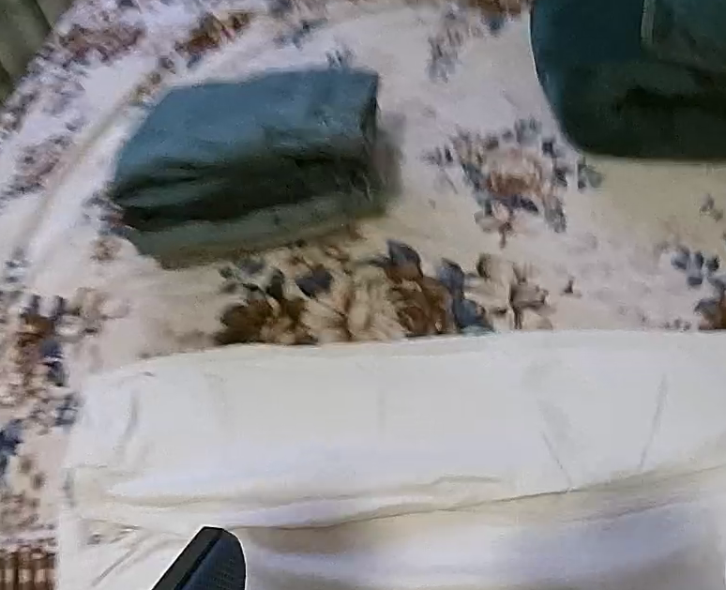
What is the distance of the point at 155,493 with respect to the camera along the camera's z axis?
0.581 meters

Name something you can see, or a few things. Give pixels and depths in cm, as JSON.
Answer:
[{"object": "white pants", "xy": [435, 480], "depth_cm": 53.1}]

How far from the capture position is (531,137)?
76.5 cm

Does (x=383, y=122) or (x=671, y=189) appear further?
(x=383, y=122)

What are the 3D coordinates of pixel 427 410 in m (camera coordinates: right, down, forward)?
(0.065, 0.118, 0.578)

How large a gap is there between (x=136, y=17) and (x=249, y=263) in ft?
3.126

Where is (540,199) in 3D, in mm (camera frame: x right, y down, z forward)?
(225, -127, 711)

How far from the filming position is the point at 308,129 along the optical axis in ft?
2.039

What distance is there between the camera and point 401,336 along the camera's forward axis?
0.652m

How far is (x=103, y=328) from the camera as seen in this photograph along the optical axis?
29.04 inches

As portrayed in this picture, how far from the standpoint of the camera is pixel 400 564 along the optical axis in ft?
1.629

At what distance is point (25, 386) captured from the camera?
0.718 metres

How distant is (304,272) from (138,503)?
1.118ft

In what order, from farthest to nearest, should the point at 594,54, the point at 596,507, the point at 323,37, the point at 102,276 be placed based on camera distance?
the point at 323,37, the point at 102,276, the point at 594,54, the point at 596,507

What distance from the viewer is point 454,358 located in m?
0.607

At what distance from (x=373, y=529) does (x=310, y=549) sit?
0.221 feet

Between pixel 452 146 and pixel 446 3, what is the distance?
0.392 m

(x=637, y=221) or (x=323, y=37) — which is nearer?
(x=637, y=221)
